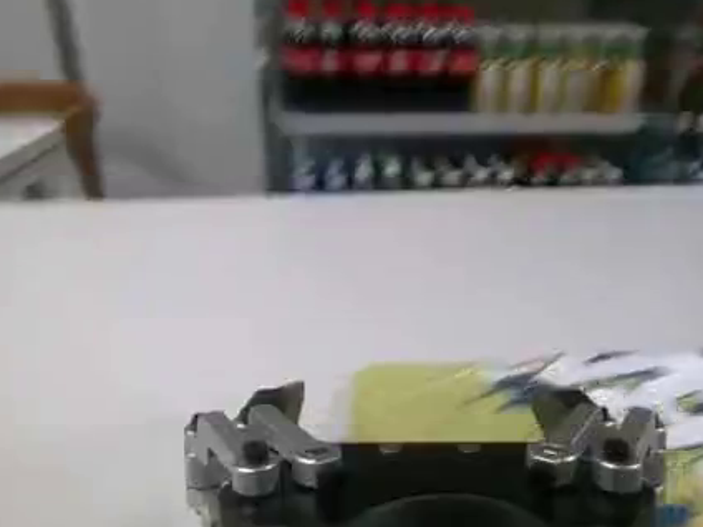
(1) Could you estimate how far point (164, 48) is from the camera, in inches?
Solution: About 67.2 inches
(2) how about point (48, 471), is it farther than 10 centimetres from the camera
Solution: Yes
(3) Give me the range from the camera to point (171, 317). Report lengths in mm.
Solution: About 376 millimetres
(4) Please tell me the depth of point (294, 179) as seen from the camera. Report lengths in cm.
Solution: About 137.9 centimetres
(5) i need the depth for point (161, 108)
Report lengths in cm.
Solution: About 178.5 centimetres
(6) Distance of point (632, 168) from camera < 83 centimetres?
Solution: No
